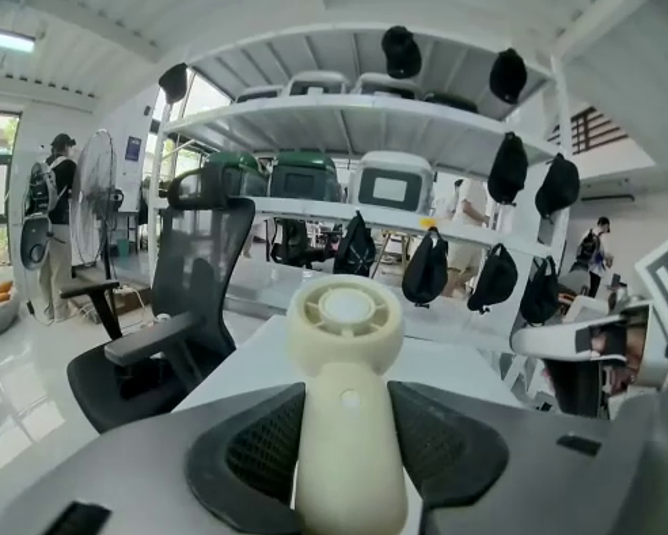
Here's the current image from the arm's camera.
Pixel <245, 158> or the fan at <345, 403>: which one is nearer the camera?

the fan at <345, 403>

Does pixel <429, 251> lie farther from the camera than pixel <435, 317>? Return a boolean.

false

How far does pixel <224, 132> lie from the point of view of this shot in centimeters? No need to be exact. Don't use digits.

ninety-nine centimetres

